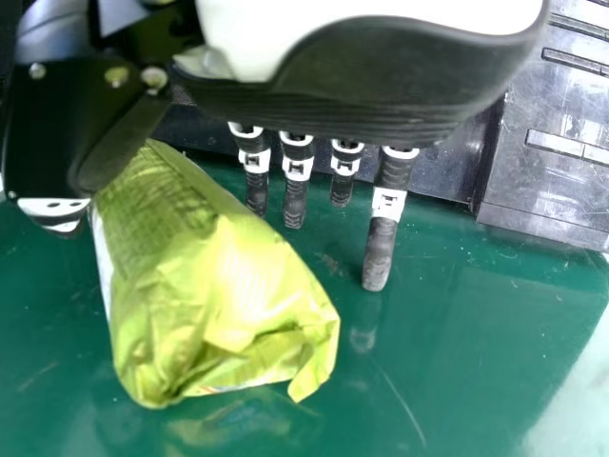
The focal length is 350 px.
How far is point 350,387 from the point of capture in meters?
0.095

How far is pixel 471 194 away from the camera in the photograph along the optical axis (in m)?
0.207

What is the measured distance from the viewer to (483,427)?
0.268 ft

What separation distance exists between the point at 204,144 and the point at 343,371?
0.216 metres

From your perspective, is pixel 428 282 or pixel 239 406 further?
pixel 428 282

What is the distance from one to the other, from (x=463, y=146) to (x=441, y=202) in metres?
0.042

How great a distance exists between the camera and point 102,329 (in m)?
0.100

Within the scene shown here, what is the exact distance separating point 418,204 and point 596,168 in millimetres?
113

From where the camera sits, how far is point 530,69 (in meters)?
0.145

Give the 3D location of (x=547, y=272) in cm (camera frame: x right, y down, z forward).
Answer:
(12.2, 3.5, 15.8)

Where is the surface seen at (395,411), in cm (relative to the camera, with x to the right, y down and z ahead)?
(2.2, 5.9, 8.8)

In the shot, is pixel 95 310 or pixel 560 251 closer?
pixel 95 310

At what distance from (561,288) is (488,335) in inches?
2.57

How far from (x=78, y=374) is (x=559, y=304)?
0.194 m

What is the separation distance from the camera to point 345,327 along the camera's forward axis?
120 mm

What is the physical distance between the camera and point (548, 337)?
11.6cm

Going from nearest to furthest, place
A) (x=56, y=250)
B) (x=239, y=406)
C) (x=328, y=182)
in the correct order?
(x=239, y=406) < (x=56, y=250) < (x=328, y=182)

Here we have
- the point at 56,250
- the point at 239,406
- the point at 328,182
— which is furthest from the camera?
the point at 328,182

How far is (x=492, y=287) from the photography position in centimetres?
14.5

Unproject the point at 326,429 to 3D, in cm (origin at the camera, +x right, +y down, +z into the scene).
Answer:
(0.2, 6.0, 8.1)

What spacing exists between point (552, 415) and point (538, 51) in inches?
6.26

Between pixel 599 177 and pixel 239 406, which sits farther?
pixel 599 177

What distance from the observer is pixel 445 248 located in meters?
0.173
